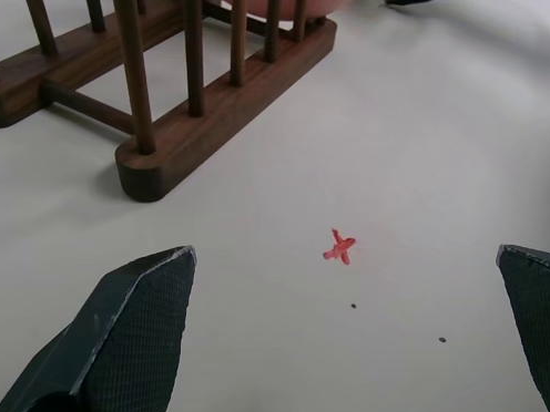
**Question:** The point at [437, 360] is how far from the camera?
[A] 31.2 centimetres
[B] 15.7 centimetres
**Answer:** B

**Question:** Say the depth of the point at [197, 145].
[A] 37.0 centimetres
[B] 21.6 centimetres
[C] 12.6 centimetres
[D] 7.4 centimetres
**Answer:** B

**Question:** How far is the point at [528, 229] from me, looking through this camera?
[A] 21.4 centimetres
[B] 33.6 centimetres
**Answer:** A

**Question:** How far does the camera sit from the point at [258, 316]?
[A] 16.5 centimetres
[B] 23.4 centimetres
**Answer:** A

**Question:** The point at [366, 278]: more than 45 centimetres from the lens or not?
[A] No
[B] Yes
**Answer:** A

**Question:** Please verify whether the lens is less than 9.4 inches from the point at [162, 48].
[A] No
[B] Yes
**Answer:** A

